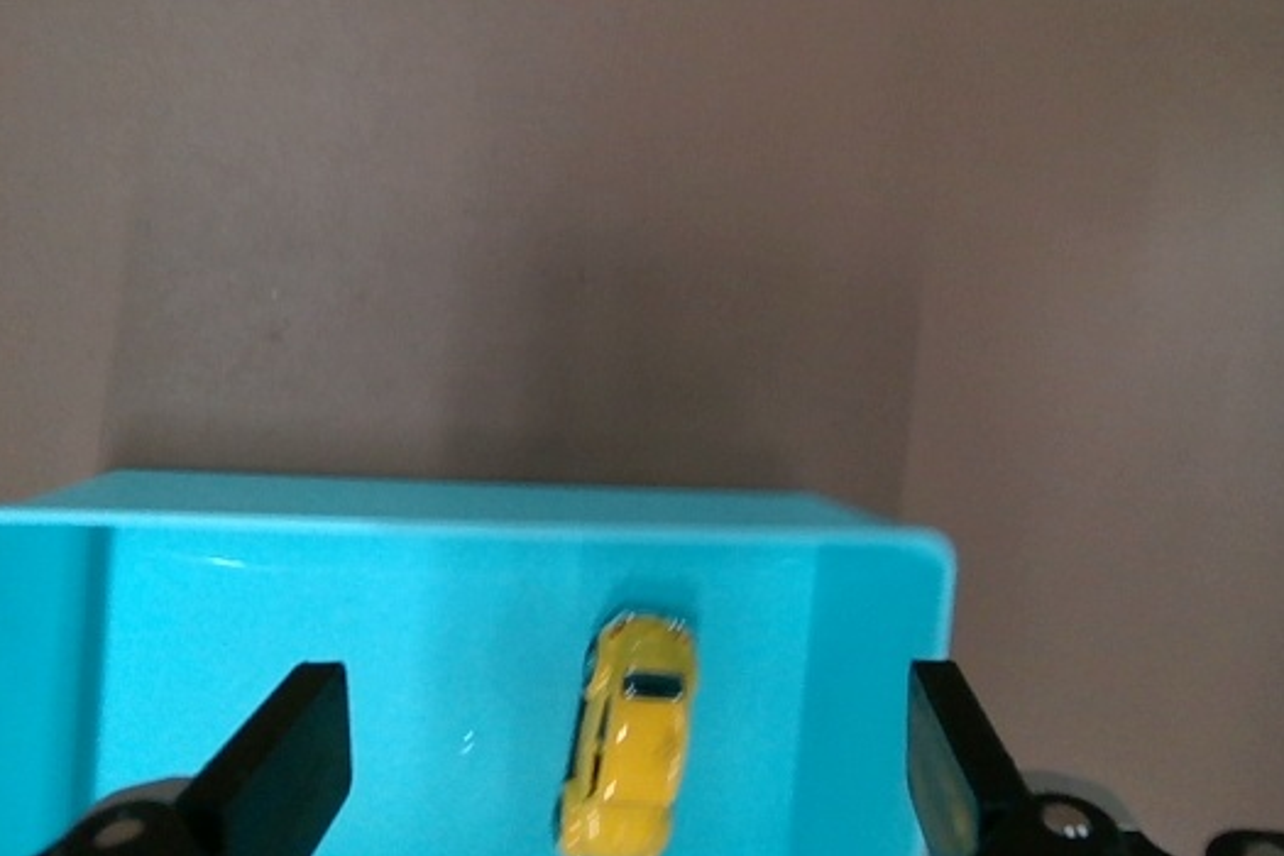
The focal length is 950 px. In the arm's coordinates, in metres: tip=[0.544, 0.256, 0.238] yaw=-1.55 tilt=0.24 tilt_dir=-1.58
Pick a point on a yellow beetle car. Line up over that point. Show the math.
Yellow beetle car: pixel (642, 676)
Going straight down, the gripper lands at: (527, 420)
Gap right in the image ≈ 0.038 m
Gap up in the image ≈ -0.099 m
Image right, in the arm's axes = (cos(yaw), sin(yaw)) = (cos(-1.55), sin(-1.55)) = (0.021, -1.000)
Image up, in the arm's axes = (-sin(yaw), cos(yaw)) = (1.000, 0.021)
Move = gap right × image right + gap up × image up = 0.038 × (0.021, -1.000) + (-0.099) × (1.000, 0.021) = (-0.098, -0.040) m
Target = tip + move = (0.544, 0.256) + (-0.098, -0.040) = (0.446, 0.216) m
Distance to move = √((-0.098)² + (-0.040)²) = 0.106 m
Lined up before the move (within 0.02 m)? 0.106 ≥ 0.02, so no
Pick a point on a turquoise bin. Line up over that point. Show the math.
Turquoise bin: pixel (113, 617)
Going straight down, the gripper lands at: (527, 420)
Gap right in the image ≈ -0.159 m
Gap up in the image ≈ -0.064 m
Image right, in the arm's axes = (cos(yaw), sin(yaw)) = (cos(-1.55), sin(-1.55)) = (0.021, -1.000)
Image up, in the arm's axes = (-sin(yaw), cos(yaw)) = (1.000, 0.021)
Move = gap right × image right + gap up × image up = -0.159 × (0.021, -1.000) + (-0.064) × (1.000, 0.021) = (-0.067, 0.158) m
Target = tip + move = (0.544, 0.256) + (-0.067, 0.158) = (0.477, 0.414) m
Distance to move = √((-0.067)² + 0.158²) = 0.172 m
Lined up before the move (within 0.02 m)? 0.172 ≥ 0.02, so no
